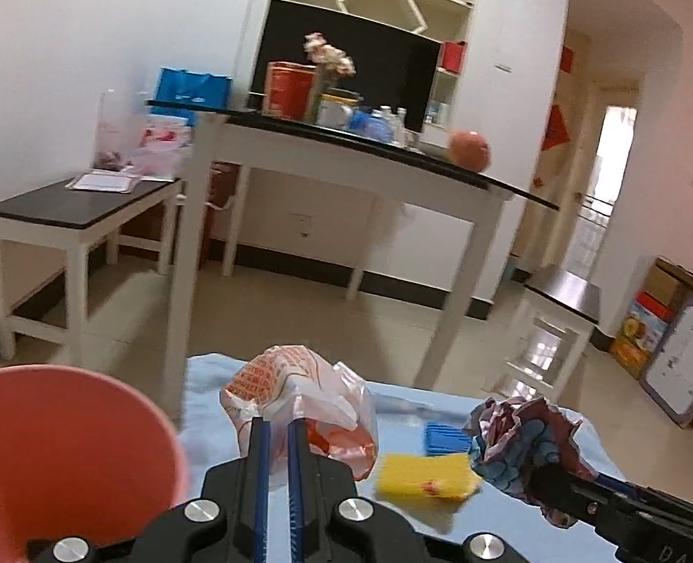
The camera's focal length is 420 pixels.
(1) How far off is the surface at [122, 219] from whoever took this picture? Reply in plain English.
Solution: It's roughly 109 centimetres from the lens.
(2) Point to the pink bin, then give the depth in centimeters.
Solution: [35, 471], 28 centimetres
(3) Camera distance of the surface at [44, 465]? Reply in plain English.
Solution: I'd say 29 centimetres.
